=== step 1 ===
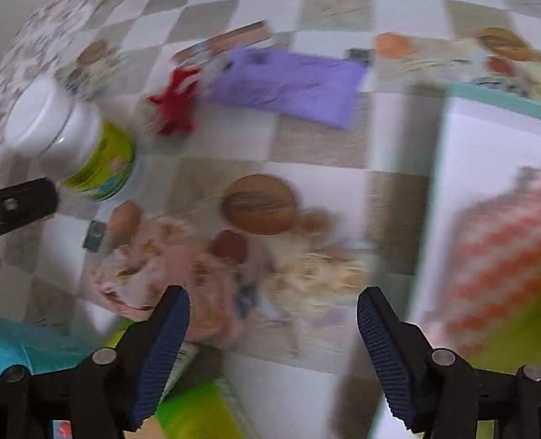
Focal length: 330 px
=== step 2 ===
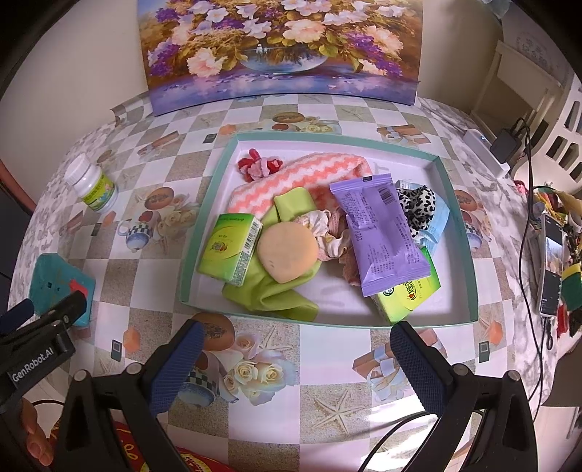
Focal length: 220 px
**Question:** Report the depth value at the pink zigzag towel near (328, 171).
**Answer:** 8.9in

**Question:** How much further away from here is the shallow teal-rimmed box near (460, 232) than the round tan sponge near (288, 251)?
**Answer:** 1.1in

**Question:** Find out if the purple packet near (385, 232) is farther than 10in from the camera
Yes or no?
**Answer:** no

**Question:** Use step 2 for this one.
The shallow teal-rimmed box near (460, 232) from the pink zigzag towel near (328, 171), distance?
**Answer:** 6.8in

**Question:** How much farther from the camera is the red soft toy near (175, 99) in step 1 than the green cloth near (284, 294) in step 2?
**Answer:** 1.4in

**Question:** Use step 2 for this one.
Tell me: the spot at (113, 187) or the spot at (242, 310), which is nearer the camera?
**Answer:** the spot at (242, 310)

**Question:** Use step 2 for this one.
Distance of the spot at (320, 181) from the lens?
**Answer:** 9.0in

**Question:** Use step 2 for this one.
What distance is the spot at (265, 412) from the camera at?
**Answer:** 6.6in

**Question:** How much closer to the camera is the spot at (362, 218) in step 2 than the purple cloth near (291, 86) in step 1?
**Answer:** 1.3in

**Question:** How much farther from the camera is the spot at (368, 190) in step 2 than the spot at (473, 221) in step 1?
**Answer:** 1.0in

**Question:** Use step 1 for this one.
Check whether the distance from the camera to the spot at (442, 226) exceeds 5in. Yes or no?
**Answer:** yes

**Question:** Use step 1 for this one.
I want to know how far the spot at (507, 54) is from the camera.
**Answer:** 7.6in

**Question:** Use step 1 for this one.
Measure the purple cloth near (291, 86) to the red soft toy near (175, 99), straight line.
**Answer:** 3.4in

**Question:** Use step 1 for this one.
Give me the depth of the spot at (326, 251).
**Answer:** 7.5in

